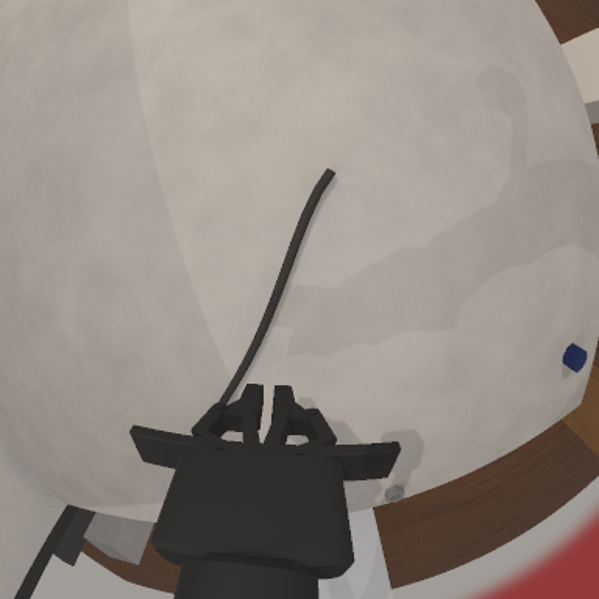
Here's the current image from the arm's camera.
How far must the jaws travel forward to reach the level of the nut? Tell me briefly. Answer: Approx. 0.014 m.
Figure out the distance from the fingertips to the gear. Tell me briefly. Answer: 0.306 m, roughly.
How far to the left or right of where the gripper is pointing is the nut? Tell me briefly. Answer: Estimate: 0.120 m to the right.
